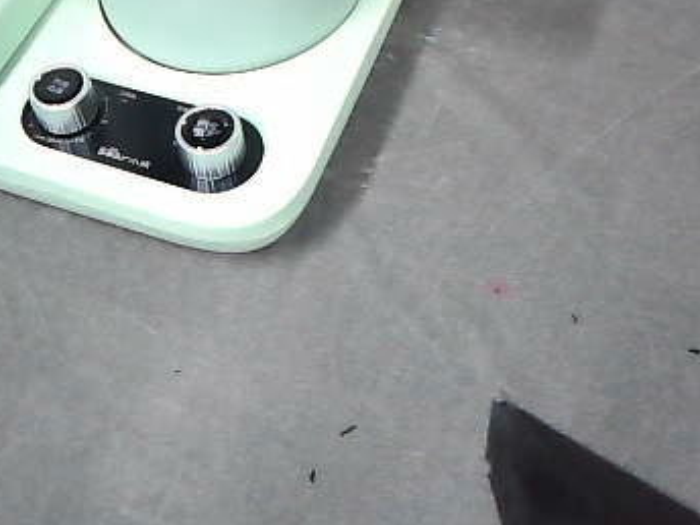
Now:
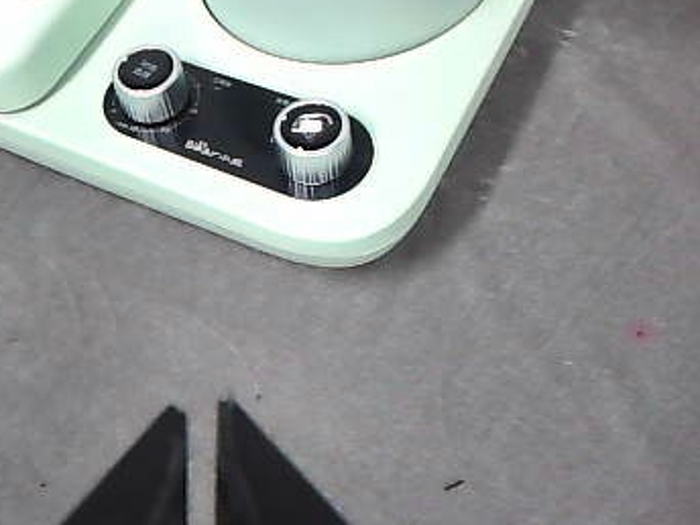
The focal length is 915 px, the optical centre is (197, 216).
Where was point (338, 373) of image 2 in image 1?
[246, 344]
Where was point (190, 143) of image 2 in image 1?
[102, 150]
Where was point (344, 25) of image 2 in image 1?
[232, 39]
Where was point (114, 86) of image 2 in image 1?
[31, 102]
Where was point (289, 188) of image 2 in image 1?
[193, 184]
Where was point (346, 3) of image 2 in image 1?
[232, 19]
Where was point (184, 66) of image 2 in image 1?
[92, 81]
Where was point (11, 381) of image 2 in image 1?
out of view
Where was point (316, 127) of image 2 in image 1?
[212, 129]
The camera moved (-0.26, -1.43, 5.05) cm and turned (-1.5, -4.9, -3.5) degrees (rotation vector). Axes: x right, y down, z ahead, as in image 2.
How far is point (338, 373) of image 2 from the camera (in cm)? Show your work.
Same point in image 1: (246, 344)
Lens distortion: small
Without the rotation = (246, 344) rotated by (1.5, 4.9, 3.5) degrees = (317, 326)
Shift in y = 326 - 373 = -47 px
Pixels from centre = 326 - 216 = 110 px
Depth = (focal length * move down - pixels from centre * move ahead) / shift = (915 * (-1.43) - 110 * 5.05) / (-47) = (-1308.45 - 555.5) / (-47) = -1863.95 / (-47) = 39.7 cm
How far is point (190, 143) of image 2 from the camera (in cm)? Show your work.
Same point in image 1: (102, 150)
Lens distortion: small
Without the rotation = (102, 150) rotated by (1.5, 4.9, 3.5) degrees = (185, 123)
Shift in y = 123 - 143 = -20 px
Pixels from centre = 123 - 216 = -93 px
Depth = (focal length * move down - pixels from centre * move ahead) / shift = (915 * (-1.43) - (-93) * 5.05) / (-20) = (-1308.45 - (-469.65)) / (-20) = -838.8 / (-20) = 41.9 cm
